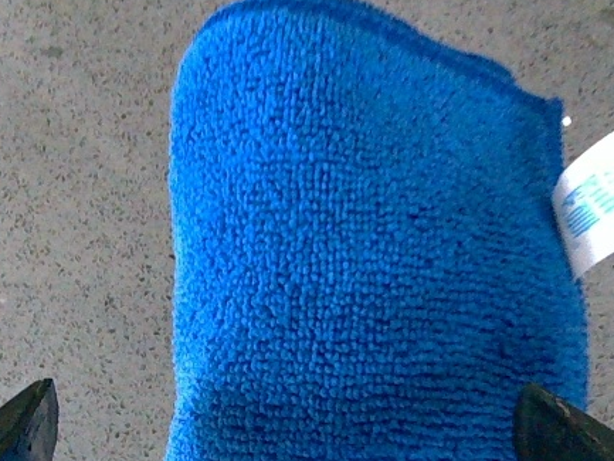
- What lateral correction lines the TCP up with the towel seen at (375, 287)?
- 1.8cm right
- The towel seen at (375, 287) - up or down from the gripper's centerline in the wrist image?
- Up
